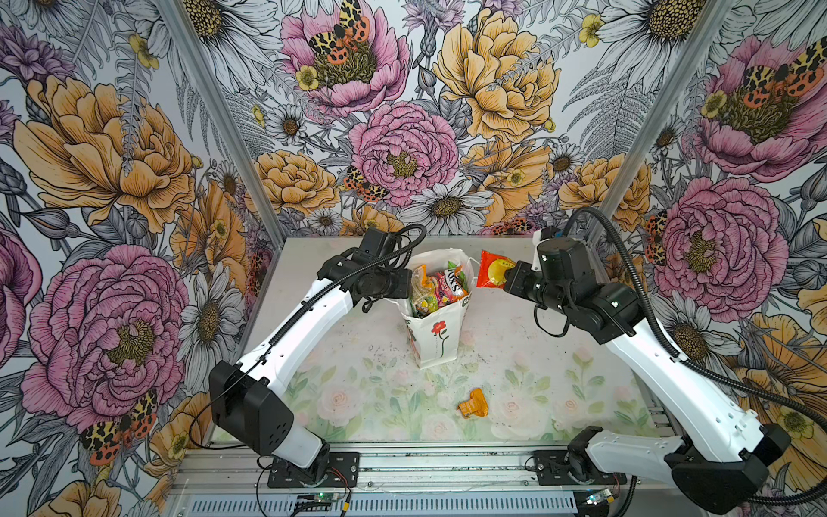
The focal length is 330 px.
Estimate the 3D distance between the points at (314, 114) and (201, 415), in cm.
79.3
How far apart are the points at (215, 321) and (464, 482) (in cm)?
75.2
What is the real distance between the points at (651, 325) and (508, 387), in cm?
52.2
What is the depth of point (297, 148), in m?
0.98
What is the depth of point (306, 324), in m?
0.48
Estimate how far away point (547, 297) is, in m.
0.55
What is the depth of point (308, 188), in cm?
109.6
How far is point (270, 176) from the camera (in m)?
1.06
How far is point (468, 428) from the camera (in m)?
0.82
